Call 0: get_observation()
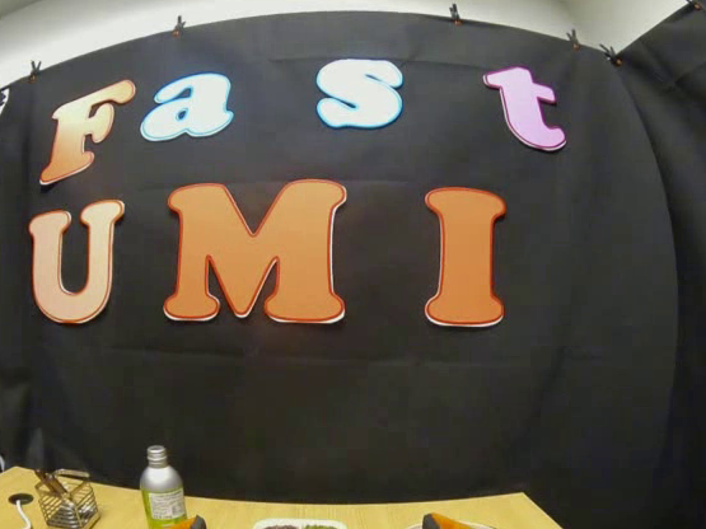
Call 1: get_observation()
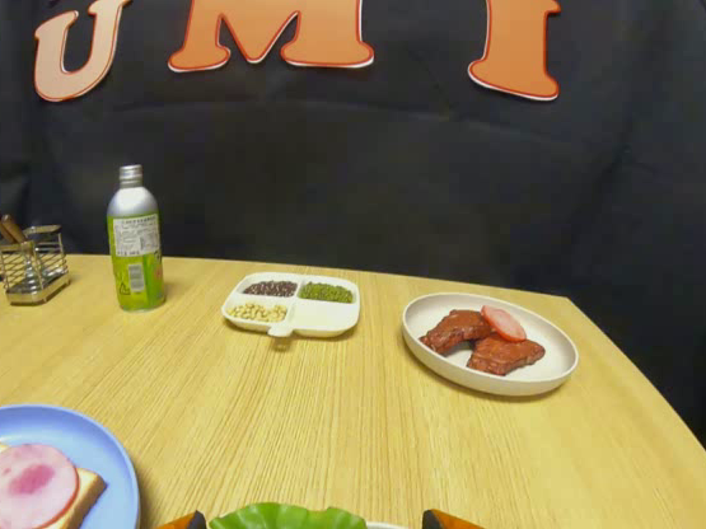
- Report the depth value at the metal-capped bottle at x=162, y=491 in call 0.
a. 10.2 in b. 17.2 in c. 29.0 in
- b
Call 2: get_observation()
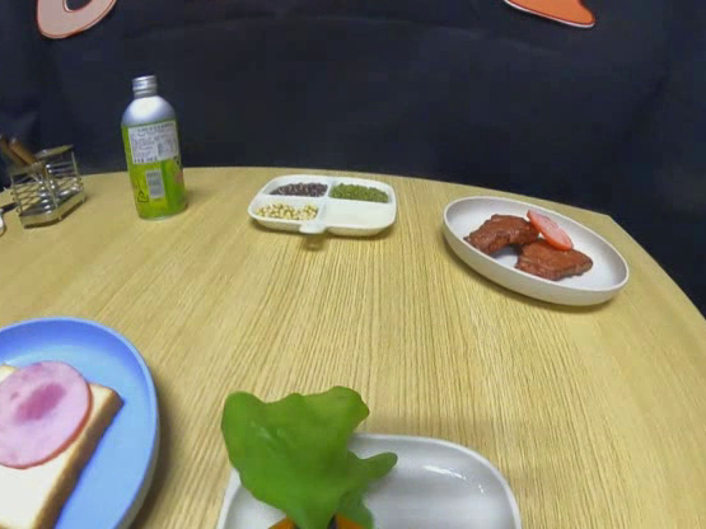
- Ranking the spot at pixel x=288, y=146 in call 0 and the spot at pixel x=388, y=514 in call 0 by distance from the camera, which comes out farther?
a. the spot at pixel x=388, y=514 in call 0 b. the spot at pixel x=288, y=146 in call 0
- b
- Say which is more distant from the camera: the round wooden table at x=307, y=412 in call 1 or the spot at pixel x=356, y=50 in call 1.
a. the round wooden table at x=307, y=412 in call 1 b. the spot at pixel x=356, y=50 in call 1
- b
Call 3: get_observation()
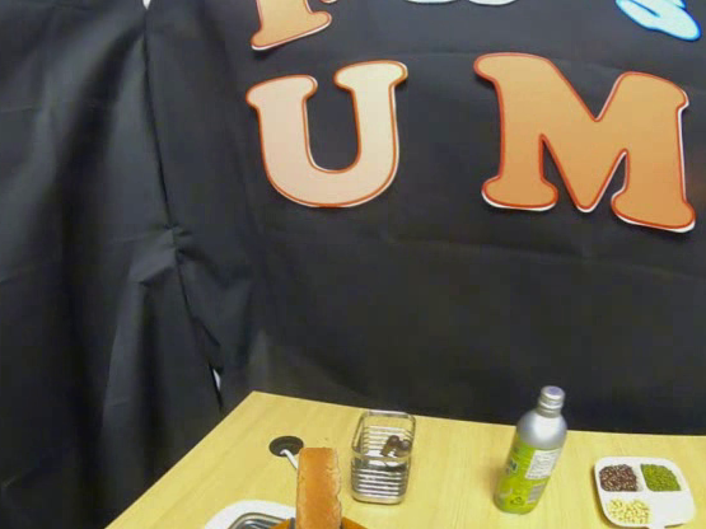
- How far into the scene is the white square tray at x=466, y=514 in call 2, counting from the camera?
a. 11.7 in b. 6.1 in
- b
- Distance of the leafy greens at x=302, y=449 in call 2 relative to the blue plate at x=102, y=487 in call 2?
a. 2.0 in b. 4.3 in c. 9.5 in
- b
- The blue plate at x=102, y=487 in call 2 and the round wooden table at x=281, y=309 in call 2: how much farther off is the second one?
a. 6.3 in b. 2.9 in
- a
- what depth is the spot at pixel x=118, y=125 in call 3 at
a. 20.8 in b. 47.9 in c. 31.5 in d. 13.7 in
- c
